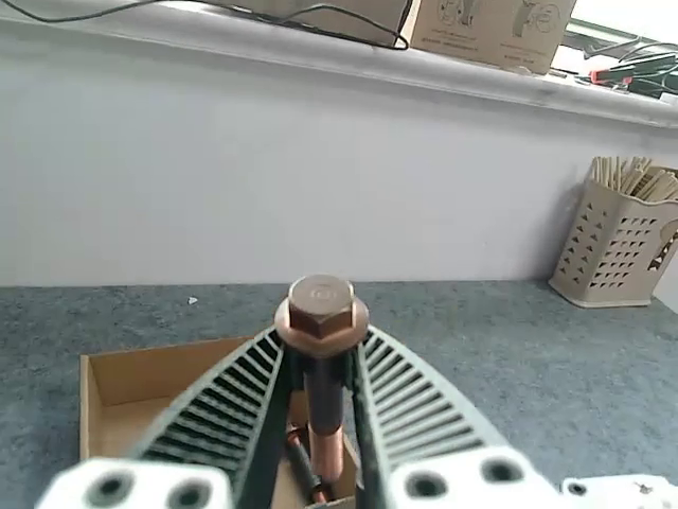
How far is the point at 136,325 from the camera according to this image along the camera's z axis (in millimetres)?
449

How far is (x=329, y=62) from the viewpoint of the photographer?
1.409 feet

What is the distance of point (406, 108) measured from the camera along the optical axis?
50.2cm

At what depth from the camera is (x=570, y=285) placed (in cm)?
65.3

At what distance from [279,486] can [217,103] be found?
32.6 cm

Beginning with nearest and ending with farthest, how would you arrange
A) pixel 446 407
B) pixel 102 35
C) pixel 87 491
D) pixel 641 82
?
1. pixel 87 491
2. pixel 446 407
3. pixel 102 35
4. pixel 641 82

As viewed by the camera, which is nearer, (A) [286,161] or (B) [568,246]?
(A) [286,161]

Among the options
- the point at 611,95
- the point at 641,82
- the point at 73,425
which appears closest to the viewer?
the point at 73,425

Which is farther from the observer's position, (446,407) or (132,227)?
(132,227)

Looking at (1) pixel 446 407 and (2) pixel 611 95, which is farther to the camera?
(2) pixel 611 95

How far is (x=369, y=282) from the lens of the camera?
23.64 inches

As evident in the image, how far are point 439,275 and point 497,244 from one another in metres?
0.089

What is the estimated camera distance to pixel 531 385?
476 mm

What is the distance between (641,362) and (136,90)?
0.604 metres

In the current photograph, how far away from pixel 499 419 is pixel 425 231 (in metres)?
0.242

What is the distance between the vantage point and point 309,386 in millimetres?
123

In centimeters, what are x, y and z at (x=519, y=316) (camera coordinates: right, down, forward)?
(22.5, 7.5, 59.7)

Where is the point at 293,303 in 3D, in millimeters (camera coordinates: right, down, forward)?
(-10, 11, 112)

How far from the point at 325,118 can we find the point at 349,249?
158mm

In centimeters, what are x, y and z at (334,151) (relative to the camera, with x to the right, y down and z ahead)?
(-0.5, -11.0, 50.0)

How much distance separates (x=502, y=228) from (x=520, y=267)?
0.080 meters

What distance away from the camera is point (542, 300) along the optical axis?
649mm

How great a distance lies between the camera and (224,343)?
0.374m
